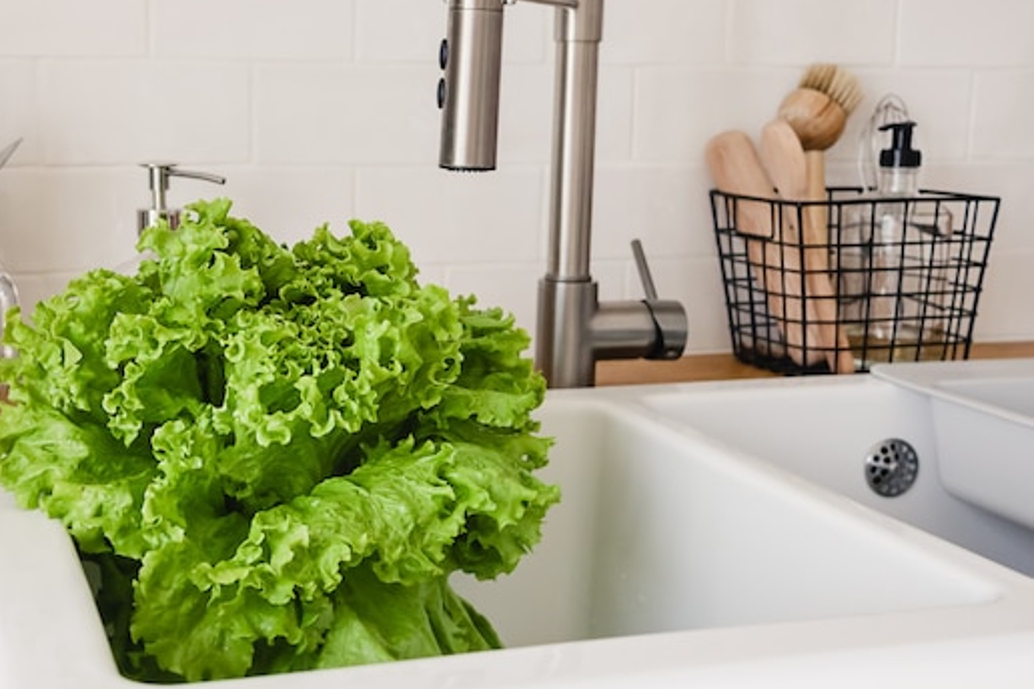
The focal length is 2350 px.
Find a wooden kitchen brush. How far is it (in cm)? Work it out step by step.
Pixel: (818, 137)
Edge pixels: (818, 65), (834, 369)
Size in the image = sqrt((834 - 818)**2 + (369 - 65)**2) = 304 px
Physical size ~ 23.9 cm
Depth = focal length * physical size / size in the image = 2350 * 23.9 / 304 = 184.8 cm
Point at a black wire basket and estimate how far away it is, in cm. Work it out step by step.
Pixel: (852, 277)
Edge pixels: (724, 283), (984, 269)
Size in the image = sqrt((984 - 724)**2 + (283 - 269)**2) = 260 px
Physical size ~ 20.4 cm
Depth = focal length * physical size / size in the image = 2350 * 20.4 / 260 = 184.4 cm
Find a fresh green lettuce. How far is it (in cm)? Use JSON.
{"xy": [275, 449], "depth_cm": 119.5}
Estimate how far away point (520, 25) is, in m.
1.83
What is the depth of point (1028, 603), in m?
1.19
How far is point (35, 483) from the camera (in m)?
1.23
